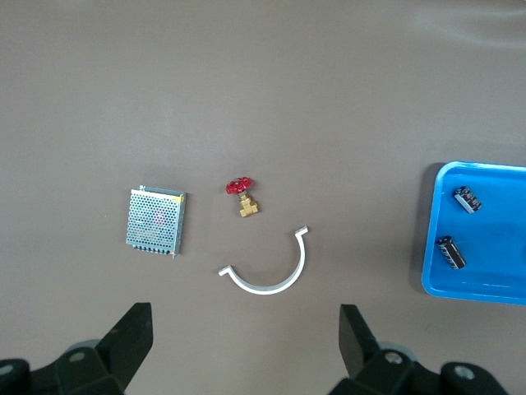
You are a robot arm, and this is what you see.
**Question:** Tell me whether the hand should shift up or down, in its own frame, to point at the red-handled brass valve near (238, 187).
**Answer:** Up

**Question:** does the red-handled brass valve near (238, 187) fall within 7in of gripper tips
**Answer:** No

